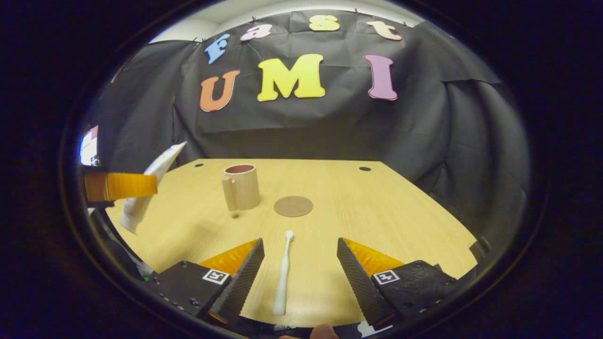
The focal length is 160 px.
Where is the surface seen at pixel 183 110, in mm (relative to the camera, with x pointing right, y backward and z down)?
(-946, -804, -562)

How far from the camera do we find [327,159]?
76.6 centimetres

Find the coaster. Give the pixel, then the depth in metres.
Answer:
(293,206), 0.342 metres

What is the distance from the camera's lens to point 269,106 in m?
0.70

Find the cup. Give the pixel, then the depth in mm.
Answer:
[241, 187], 309 mm

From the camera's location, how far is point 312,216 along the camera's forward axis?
0.30 meters

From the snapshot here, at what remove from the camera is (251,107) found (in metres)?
0.72

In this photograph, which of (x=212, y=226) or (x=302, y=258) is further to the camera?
(x=212, y=226)

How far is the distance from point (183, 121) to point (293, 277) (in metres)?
1.29

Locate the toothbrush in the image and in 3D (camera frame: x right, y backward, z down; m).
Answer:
(283, 273), at (-0.025, -0.157, 0.149)

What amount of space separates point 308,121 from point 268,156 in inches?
11.87

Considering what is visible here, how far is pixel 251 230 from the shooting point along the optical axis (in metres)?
0.25

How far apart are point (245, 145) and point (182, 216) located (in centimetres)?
61.2

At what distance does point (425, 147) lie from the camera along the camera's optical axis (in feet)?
1.89

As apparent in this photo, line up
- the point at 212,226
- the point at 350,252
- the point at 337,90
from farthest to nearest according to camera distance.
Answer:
the point at 337,90 > the point at 212,226 > the point at 350,252

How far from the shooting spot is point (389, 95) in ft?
1.77

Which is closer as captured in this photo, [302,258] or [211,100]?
[302,258]

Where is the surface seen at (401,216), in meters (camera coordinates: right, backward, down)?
(0.220, -0.274, 0.108)

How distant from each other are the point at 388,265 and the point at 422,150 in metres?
0.78

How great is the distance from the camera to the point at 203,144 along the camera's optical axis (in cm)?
84.7
